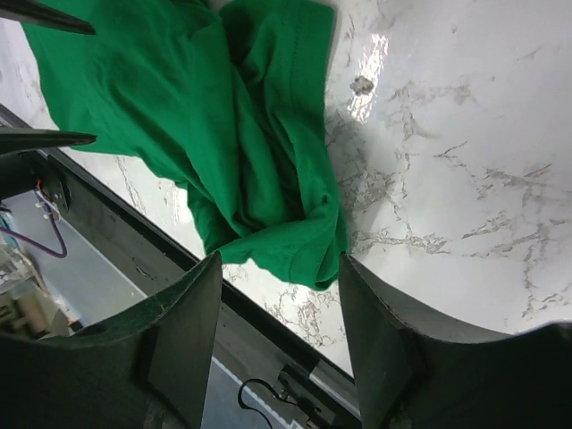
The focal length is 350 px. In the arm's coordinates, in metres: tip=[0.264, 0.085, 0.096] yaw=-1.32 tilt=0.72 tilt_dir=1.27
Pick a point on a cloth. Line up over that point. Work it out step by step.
Cloth: at (189, 88)
Going straight down, the gripper lands at: (368, 191)
Gap right in the picture ≈ -0.090 m
Gap up in the picture ≈ 0.058 m
Picture right, in the arm's axes = (cos(yaw), sin(yaw)) = (cos(-1.32), sin(-1.32)) = (0.248, -0.969)
Picture up, in the arm's axes = (-sin(yaw), cos(yaw)) = (0.969, 0.248)
Move = gap right × picture right + gap up × picture up = -0.090 × (0.248, -0.969) + 0.058 × (0.969, 0.248) = (0.034, 0.102) m
New position = tip + move = (0.264, 0.085) + (0.034, 0.102) = (0.298, 0.187) m
Distance to move = √(0.034² + 0.102²) = 0.108 m
Lined up before the move (within 0.02 m)? 0.108 ≥ 0.02, so no
